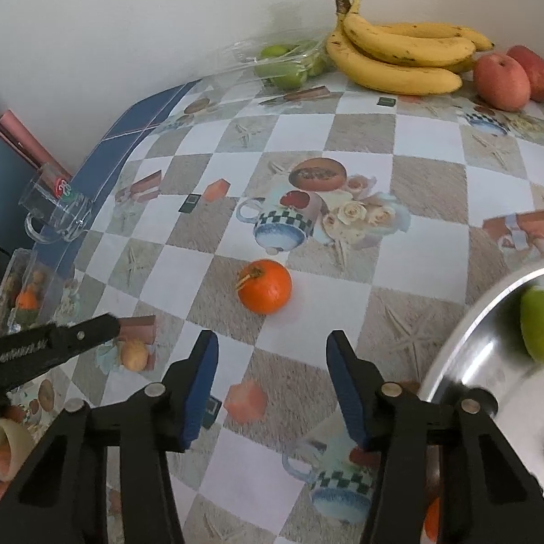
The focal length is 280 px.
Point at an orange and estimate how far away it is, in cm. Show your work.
Location: (264, 286)
Edge pixels: (236, 287), (292, 287)
Apparent size = 292 − 236 = 56 px
Physical size ≈ 3.6 cm
Depth = focal length × physical size ÷ apparent size = 280 × 3.6 ÷ 56 = 18.0 cm
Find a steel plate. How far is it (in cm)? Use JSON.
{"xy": [474, 317], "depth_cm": 11.6}
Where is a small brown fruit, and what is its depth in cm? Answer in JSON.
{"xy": [134, 354], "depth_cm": 21.1}
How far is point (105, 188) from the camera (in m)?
0.395
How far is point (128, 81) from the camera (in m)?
0.525
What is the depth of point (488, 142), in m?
0.184
